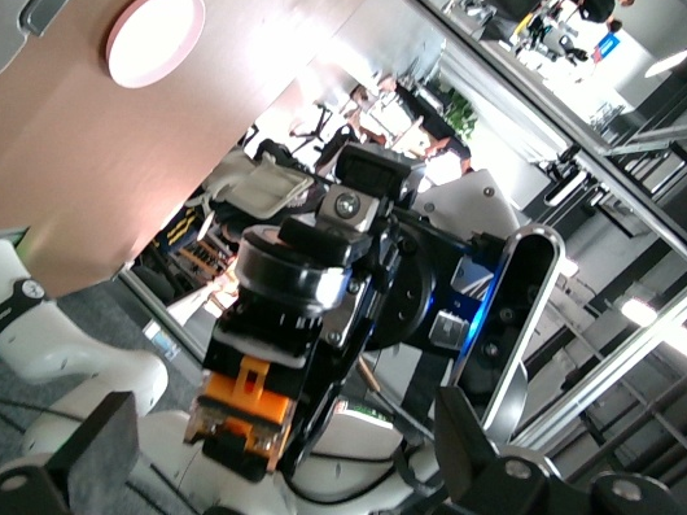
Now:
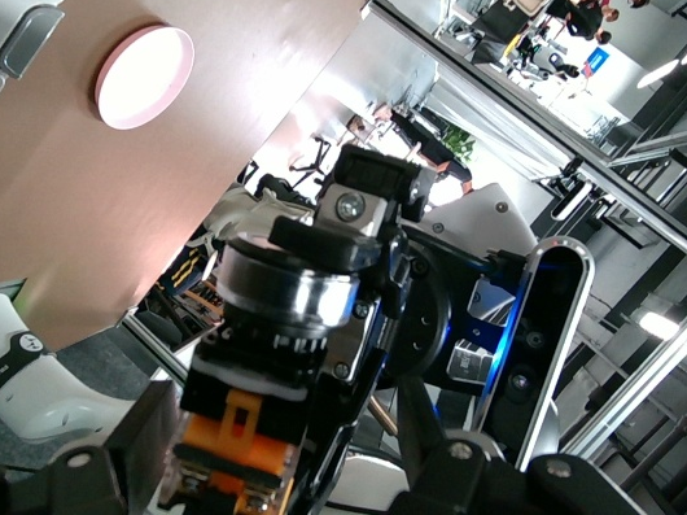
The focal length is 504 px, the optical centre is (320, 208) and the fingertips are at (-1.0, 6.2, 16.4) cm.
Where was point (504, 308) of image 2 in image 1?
[484, 284]
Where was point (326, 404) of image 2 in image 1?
[319, 364]
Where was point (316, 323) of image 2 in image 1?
[315, 305]
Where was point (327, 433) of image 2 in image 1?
[319, 389]
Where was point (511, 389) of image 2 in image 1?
[483, 356]
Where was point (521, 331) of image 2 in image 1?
[496, 306]
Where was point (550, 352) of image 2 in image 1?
[519, 325]
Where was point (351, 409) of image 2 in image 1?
[341, 369]
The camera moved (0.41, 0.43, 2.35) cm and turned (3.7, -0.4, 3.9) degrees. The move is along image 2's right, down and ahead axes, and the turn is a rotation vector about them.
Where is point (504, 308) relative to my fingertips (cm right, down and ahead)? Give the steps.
In image 1: (484, 284)
Lens distortion: small
Corrected for the turn = (484, 284) rotated by (-3.7, 0.4, -3.9) degrees = (496, 306)
Shift in x = 496 - 504 = -8 px, too small to triangulate
Depth ≈ 25.2 cm
Right of the camera = (x - centre x) · depth / focal length = (504 - 320) · 25.2 / 504 = 9.2 cm
Down from the camera = (y - centre y) · depth / focal length = (308 - 208) · 25.2 / 504 = 5.0 cm
From the fingertips = (right, down, depth) - fingertips = (9.2, 5.0, 25.2) - (-1.0, 6.2, 16.4) = (10.2, -1.2, 8.8) cm
Would closing now pinch that exact spot? no
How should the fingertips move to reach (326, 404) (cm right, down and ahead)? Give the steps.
In image 1: (319, 364)
Lens distortion: small, but there's too little parallax to triangulate reliably
Depth ≈ 17.7 cm
Right of the camera = (x - centre x) · depth / focal length = (326 - 320) · 17.7 / 504 = 0.2 cm
Down from the camera = (y - centre y) · depth / focal length = (404 - 208) · 17.7 / 504 = 6.9 cm
From the fingertips = (right, down, depth) - fingertips = (0.2, 6.9, 17.7) - (-1.0, 6.2, 16.4) = (1.2, 0.7, 1.3) cm
Would closing now pinch that exact spot? maybe
